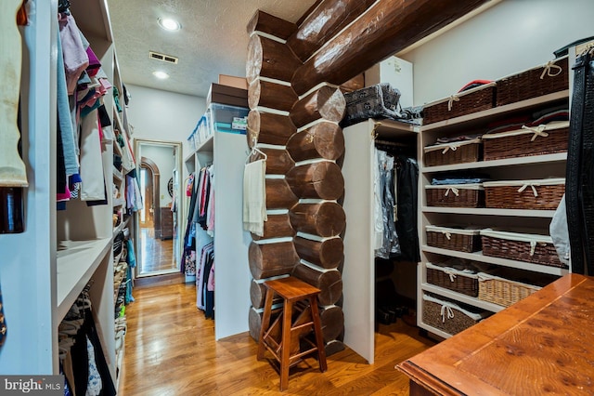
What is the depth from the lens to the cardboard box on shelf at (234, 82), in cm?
257.8
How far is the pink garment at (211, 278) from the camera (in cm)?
240.6
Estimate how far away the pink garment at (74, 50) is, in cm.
79.1
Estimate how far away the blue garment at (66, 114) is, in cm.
67.3
